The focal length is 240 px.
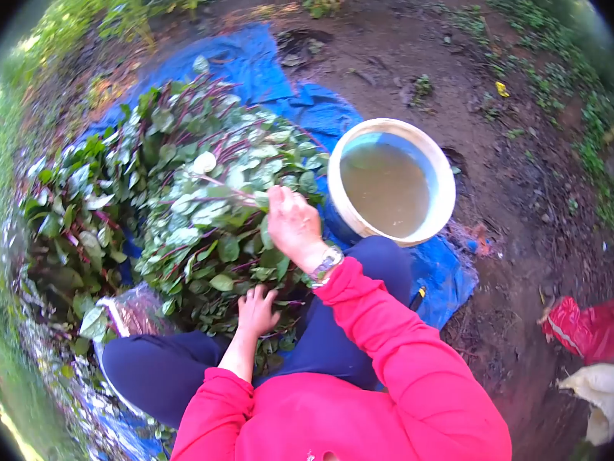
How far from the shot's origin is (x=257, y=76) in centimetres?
85.1

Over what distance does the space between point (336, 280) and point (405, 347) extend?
0.135 meters

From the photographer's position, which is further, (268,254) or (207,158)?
(268,254)

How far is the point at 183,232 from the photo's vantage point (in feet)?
1.806

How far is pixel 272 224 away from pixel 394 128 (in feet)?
1.304

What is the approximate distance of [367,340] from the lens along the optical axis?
311 millimetres

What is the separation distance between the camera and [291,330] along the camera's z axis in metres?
0.670

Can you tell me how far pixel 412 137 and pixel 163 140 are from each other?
71.8cm

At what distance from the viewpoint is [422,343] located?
25.8 cm

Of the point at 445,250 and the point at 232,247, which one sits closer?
the point at 232,247

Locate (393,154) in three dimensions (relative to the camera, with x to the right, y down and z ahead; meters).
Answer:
(0.242, -0.214, 0.607)

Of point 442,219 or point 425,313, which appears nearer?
point 442,219

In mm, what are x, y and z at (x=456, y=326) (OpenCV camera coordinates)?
(582, 370, 728)

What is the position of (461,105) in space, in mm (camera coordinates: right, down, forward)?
(815, -673, 926)

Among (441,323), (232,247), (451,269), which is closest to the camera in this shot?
(232,247)

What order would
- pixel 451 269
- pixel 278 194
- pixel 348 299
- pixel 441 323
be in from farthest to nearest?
pixel 451 269 > pixel 441 323 > pixel 278 194 > pixel 348 299

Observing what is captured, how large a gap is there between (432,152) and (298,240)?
441mm

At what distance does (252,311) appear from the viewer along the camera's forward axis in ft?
1.694

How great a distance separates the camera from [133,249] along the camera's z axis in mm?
664

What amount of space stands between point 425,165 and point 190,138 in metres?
0.705

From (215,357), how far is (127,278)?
0.485 m

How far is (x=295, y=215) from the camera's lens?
354mm

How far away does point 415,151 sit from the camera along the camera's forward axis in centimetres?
59.2
